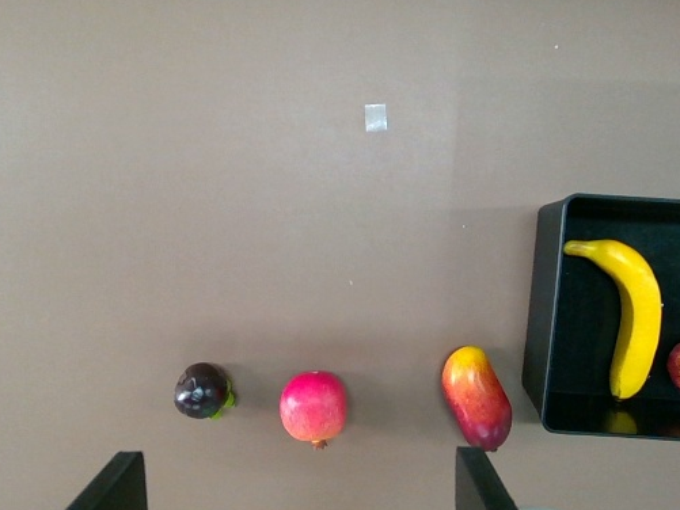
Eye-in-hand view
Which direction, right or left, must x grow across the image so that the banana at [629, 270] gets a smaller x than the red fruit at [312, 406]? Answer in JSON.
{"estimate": "left"}
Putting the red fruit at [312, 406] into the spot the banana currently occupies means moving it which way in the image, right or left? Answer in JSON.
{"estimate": "right"}
